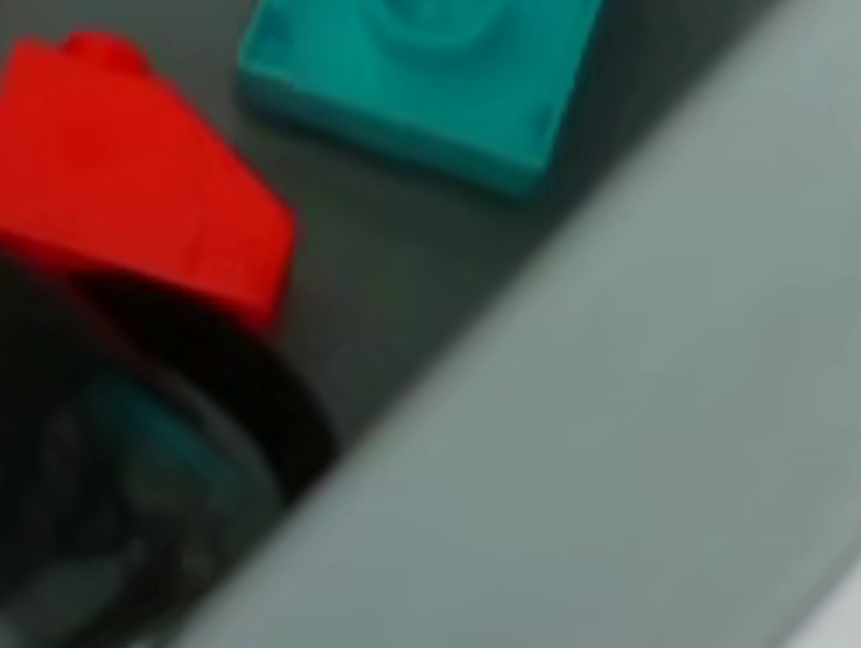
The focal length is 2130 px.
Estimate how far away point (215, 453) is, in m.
0.160
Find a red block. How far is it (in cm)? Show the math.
Location: (99, 169)
Endpoints: (114, 267), (166, 85)
Span in pixels = sqrt((166 - 114)^2 + (267 - 85)^2) = 189 px
True span: about 1.9 cm
Depth = focal length * true span / span in pixels = 2130 * 1.9 / 189 = 21.4 cm
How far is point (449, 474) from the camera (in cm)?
5.4
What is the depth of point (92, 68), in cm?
20.4
